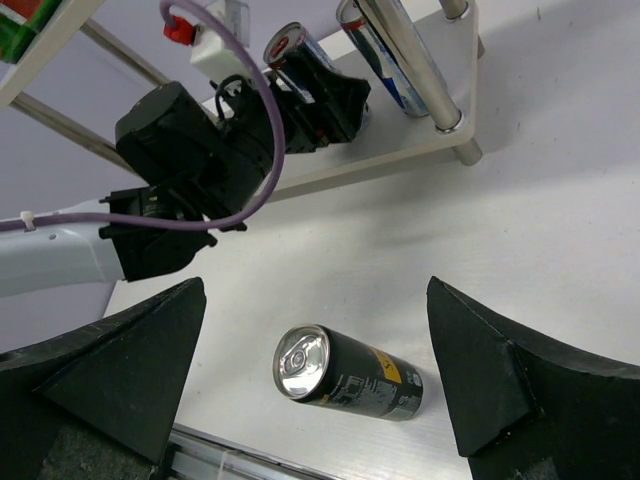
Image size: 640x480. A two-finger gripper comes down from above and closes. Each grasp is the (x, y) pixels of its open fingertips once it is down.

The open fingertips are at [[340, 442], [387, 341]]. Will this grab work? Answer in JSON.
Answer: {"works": false, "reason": "slips"}

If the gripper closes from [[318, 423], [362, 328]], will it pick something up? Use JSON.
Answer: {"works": true}

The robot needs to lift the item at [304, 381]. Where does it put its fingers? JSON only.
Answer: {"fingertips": [[314, 420], [338, 318]]}

